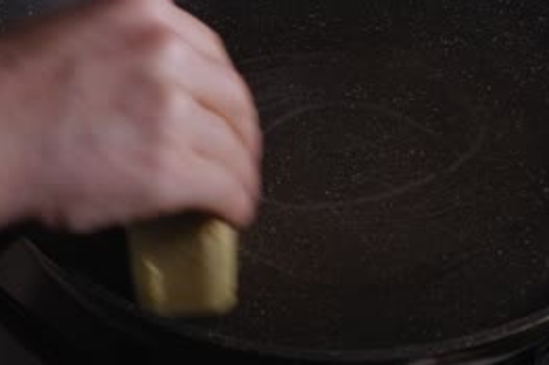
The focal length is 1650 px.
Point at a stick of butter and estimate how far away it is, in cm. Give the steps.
Pixel: (184, 265)
Edge pixels: (130, 247), (236, 282)
Apparent size = sqrt((236 - 130)**2 + (282 - 247)**2) = 112 px
Physical size ~ 4.0 cm
Depth = focal length * physical size / apparent size = 1650 * 4.0 / 112 = 58.9 cm
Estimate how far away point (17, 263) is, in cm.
64.2
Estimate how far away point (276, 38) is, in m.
0.745
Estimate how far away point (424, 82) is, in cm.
72.7
